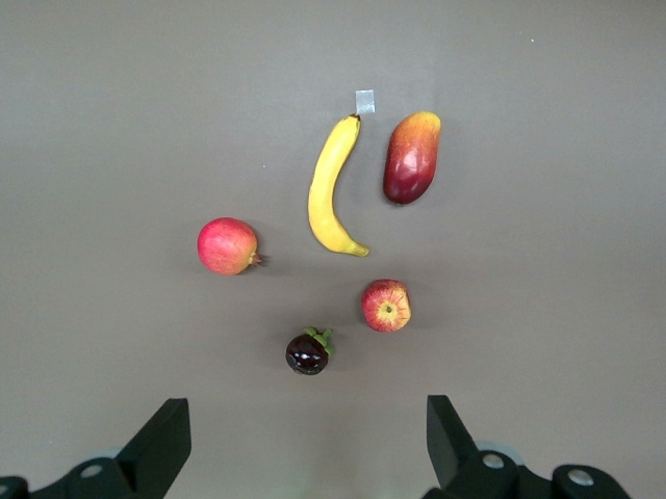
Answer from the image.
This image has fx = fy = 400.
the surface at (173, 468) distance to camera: 5.2 inches
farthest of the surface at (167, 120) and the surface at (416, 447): the surface at (416, 447)
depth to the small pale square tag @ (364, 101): 21.1 inches
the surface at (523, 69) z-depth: 20.5 inches
